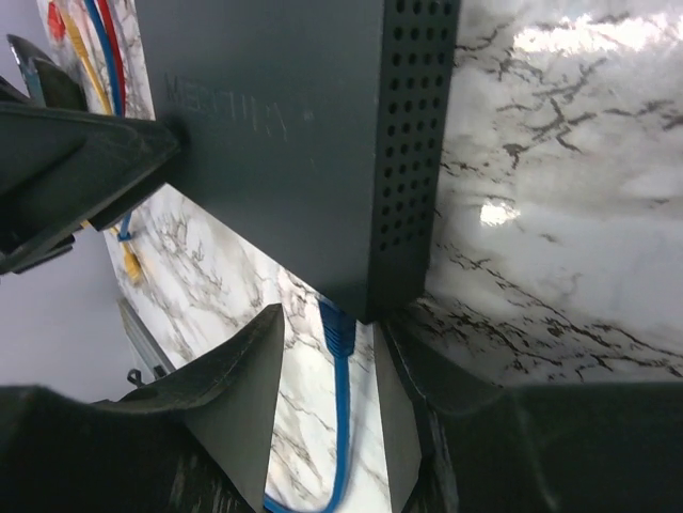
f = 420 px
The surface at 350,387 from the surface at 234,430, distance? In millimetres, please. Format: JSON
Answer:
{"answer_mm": 110}
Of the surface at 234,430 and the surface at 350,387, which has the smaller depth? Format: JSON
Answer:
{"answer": "surface at 234,430"}
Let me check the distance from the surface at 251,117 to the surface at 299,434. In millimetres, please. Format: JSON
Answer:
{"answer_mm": 191}
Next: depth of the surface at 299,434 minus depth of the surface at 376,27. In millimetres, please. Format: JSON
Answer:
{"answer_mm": 167}
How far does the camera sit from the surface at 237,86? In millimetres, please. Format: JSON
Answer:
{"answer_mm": 133}
